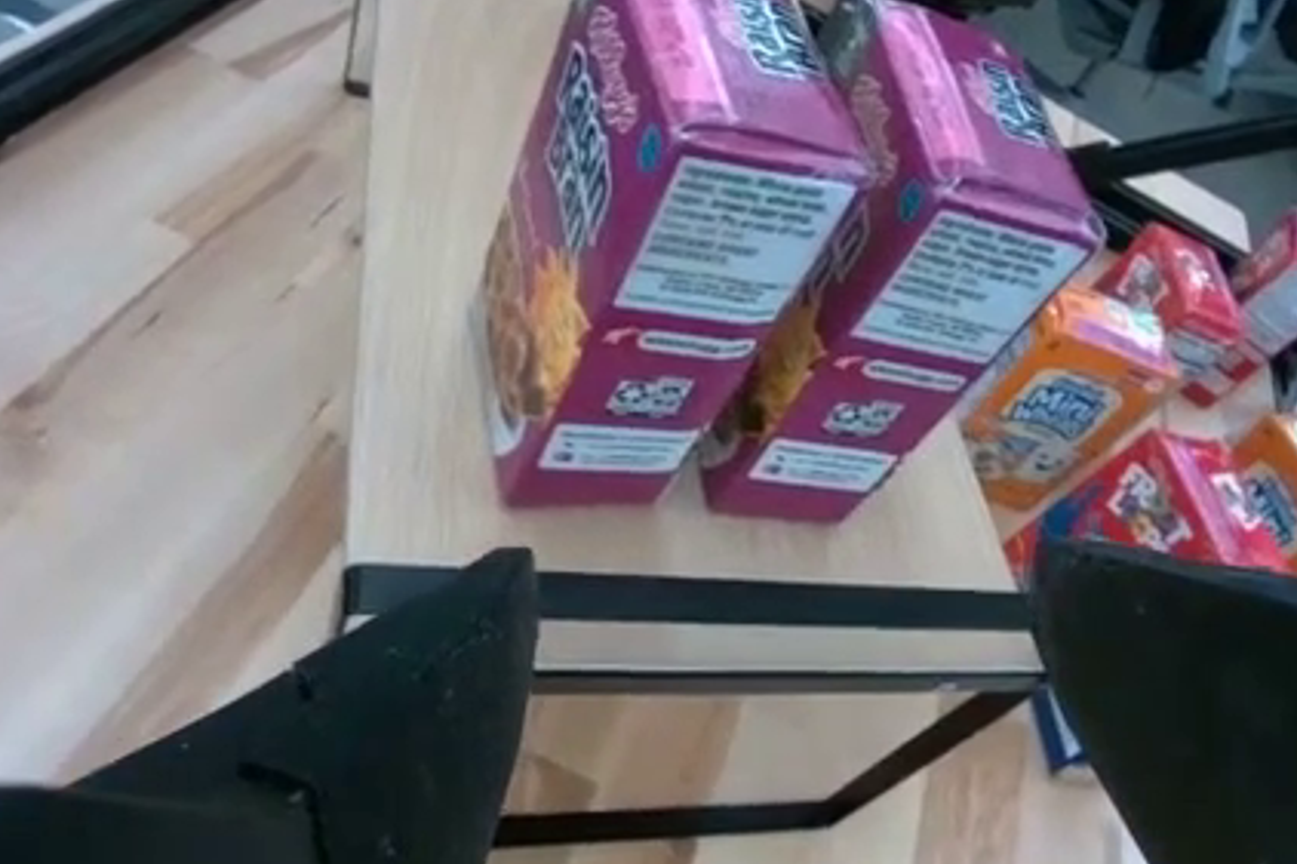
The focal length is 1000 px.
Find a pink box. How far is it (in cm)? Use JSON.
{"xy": [969, 235], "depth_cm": 20.0}
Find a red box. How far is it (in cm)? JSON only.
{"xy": [1166, 278], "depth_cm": 54.3}
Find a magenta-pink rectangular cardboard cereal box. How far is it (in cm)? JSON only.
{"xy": [689, 164], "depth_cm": 17.4}
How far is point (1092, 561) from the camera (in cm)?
9.2
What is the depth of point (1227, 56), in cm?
328.9
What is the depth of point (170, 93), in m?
0.49
